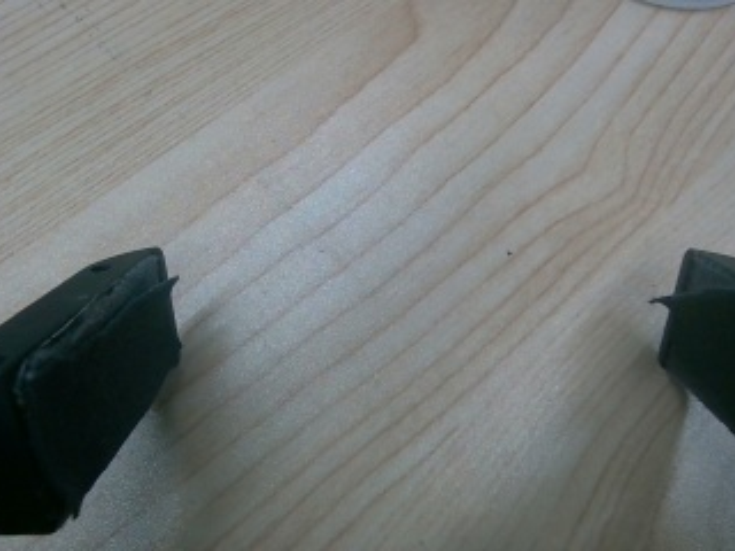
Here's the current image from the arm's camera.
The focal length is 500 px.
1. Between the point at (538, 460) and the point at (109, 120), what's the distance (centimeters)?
11.8cm
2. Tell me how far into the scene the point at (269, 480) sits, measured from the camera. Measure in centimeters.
8.7cm
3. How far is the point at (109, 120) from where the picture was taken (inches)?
4.6in
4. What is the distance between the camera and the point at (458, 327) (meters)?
0.097m
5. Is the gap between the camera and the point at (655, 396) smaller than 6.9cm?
No
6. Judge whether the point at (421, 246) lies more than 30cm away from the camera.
No
